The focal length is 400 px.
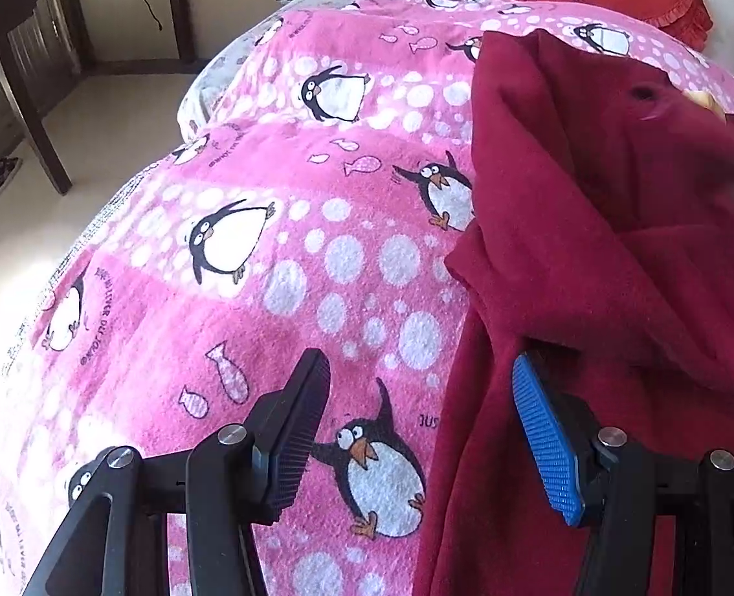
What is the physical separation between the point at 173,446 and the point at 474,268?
0.461 feet

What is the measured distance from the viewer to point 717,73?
23.0cm

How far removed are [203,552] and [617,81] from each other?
0.960 ft

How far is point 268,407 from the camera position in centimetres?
9.6

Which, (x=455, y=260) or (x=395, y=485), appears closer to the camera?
(x=395, y=485)

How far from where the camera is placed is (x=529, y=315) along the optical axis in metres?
0.14

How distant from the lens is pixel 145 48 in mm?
1348

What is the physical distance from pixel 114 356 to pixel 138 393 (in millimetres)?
29

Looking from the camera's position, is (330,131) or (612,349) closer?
(612,349)

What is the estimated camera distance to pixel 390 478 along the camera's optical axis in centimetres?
14.1

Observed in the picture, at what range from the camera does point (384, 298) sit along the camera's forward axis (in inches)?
6.77

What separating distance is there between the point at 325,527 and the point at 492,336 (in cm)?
9.8

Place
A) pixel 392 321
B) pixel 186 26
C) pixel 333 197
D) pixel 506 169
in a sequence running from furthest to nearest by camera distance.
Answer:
pixel 186 26
pixel 333 197
pixel 392 321
pixel 506 169

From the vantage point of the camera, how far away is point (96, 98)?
1.32m

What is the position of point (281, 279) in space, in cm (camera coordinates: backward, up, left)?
(-17.1, 0.7, 3.7)

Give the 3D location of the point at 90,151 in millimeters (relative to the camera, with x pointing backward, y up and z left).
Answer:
(-1123, 493, 1025)

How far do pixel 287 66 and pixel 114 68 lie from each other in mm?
1893

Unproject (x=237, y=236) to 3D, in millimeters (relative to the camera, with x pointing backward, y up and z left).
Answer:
(-187, 29, 64)

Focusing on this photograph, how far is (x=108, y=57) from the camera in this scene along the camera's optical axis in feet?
4.68

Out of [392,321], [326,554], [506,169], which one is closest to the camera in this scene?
[326,554]

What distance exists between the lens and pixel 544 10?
273 millimetres

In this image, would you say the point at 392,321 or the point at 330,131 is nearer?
the point at 392,321

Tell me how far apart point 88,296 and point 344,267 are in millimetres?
146
